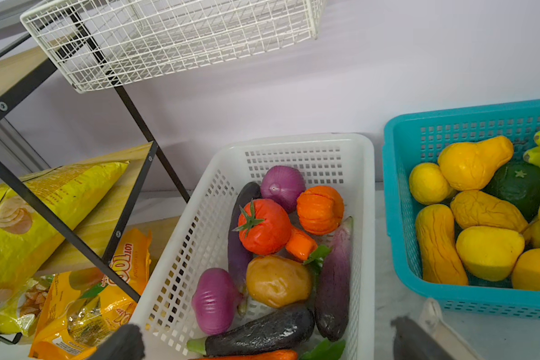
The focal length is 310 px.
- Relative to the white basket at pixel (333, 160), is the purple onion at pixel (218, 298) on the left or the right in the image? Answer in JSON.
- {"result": "left"}
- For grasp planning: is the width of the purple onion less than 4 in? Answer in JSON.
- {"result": true}
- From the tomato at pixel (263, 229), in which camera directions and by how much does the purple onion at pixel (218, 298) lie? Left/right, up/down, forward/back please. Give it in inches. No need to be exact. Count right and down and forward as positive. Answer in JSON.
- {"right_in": -2, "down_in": 3, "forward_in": -1}
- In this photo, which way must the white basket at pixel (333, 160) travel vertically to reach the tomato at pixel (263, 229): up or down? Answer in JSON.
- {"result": "down"}
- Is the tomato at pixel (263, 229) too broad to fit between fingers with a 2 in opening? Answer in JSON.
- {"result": true}
